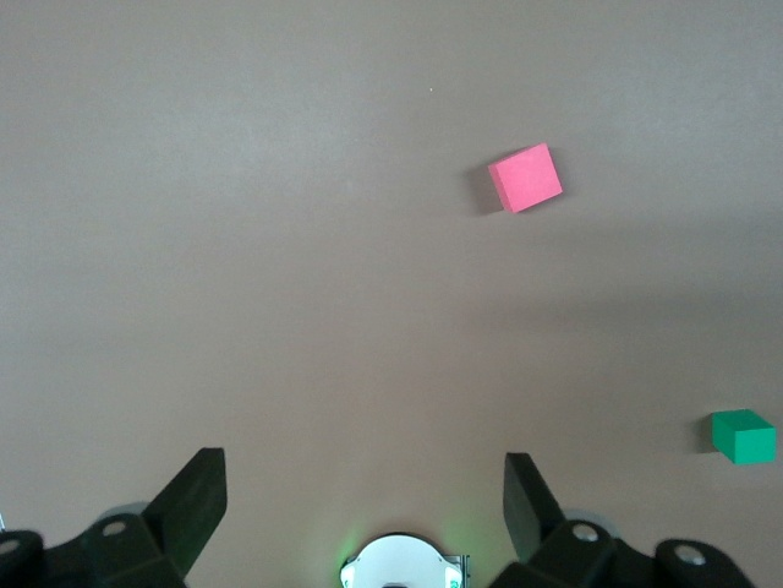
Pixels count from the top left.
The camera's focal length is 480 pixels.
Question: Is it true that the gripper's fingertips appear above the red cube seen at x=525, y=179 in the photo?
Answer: No.

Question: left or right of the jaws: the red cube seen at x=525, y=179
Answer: The red cube seen at x=525, y=179? right.

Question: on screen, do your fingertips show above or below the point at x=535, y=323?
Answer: The fingertips appear below the point at x=535, y=323 in the picture.

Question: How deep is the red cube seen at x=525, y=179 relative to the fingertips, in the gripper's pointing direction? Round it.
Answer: It's 0.38 metres.

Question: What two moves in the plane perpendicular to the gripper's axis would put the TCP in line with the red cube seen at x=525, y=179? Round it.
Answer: It's 0.16 metres to the right and 0.16 metres up in the gripper's frame.

